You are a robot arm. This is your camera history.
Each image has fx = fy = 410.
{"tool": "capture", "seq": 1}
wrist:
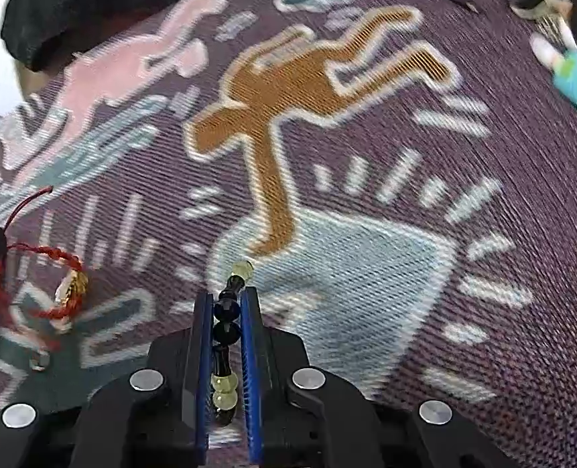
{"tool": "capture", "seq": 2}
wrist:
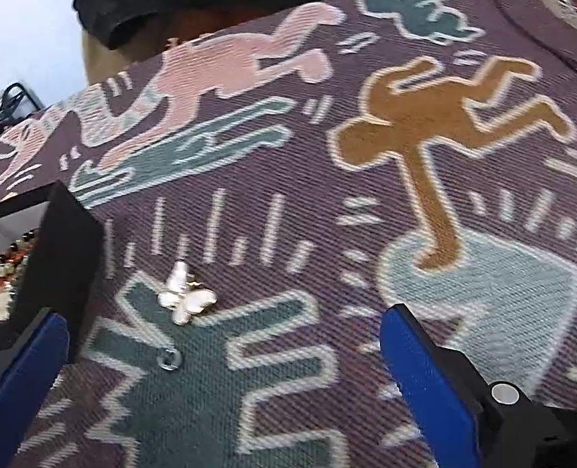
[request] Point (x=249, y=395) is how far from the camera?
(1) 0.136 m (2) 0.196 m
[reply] (2)
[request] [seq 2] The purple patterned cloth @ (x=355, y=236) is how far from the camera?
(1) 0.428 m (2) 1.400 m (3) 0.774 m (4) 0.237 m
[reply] (4)
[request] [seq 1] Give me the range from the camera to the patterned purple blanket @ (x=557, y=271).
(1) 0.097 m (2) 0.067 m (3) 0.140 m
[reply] (3)
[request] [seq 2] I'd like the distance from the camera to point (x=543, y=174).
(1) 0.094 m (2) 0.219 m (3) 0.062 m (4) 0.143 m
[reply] (2)
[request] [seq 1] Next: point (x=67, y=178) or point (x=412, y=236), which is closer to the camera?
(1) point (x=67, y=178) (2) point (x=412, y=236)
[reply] (2)
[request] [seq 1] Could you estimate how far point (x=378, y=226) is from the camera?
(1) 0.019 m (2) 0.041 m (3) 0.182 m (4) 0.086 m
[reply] (3)
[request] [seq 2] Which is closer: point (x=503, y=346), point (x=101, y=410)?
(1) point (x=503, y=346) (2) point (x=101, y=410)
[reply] (1)
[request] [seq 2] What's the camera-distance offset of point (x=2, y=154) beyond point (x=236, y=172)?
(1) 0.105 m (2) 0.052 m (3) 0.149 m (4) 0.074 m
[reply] (3)
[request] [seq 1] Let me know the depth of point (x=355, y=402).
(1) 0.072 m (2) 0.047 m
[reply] (1)
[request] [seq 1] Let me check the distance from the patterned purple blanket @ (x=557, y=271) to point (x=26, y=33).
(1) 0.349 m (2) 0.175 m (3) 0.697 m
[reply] (3)
